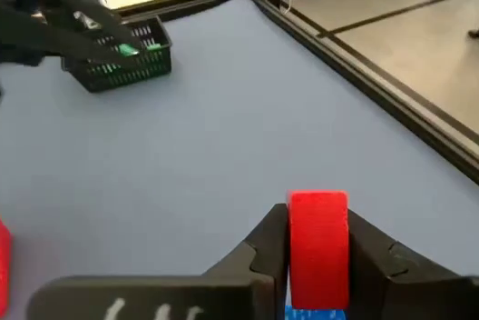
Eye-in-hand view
- the red block seen at (318,207) size along longest axis: 0.03 m
- sensor-to-red block seen at (318,207) distance: 0.08 m
